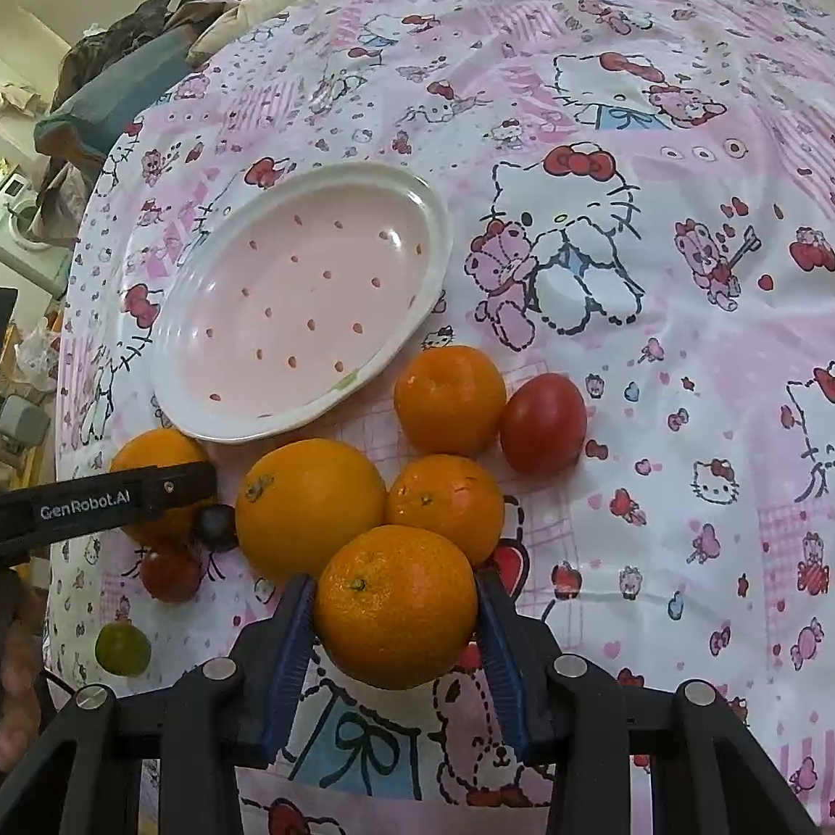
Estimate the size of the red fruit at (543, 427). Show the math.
Physical size ≈ 3.6 cm
Edges: (543, 374), (543, 475)
Size in pixels = 475 - 374 = 101 px
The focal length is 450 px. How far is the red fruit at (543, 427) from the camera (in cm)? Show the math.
Distance from the camera = focal length * physical size / size in pixels = 450 * 3.6 / 101 = 16.0 cm
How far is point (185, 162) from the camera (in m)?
0.370
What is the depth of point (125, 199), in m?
0.373
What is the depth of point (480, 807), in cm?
11.2
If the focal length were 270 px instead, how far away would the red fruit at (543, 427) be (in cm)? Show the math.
Distance from the camera = focal length * physical size / size in pixels = 270 * 3.6 / 101 = 9.6 cm
